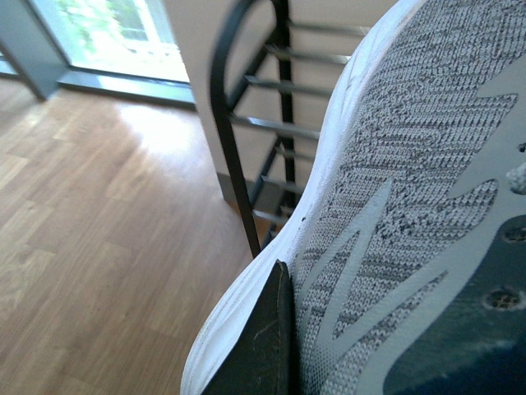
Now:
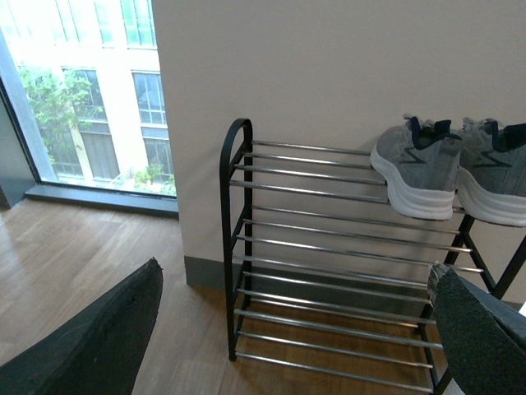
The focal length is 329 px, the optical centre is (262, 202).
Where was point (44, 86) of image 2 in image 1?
out of view
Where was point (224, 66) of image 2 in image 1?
out of view
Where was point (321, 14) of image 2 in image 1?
out of view
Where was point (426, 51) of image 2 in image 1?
out of view
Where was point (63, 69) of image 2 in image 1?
out of view
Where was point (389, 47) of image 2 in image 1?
out of view
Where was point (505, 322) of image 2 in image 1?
on the gripper
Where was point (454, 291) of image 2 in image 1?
on the gripper
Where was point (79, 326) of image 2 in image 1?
on the gripper
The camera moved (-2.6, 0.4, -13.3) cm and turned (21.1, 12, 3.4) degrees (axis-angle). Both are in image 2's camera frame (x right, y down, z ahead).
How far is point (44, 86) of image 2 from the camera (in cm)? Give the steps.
In image 1: out of view, so can't triangulate
Estimated depth ≈ 124.3 cm
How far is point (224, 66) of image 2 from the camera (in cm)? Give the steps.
In image 1: out of view, so can't triangulate
Estimated depth ≈ 58.8 cm
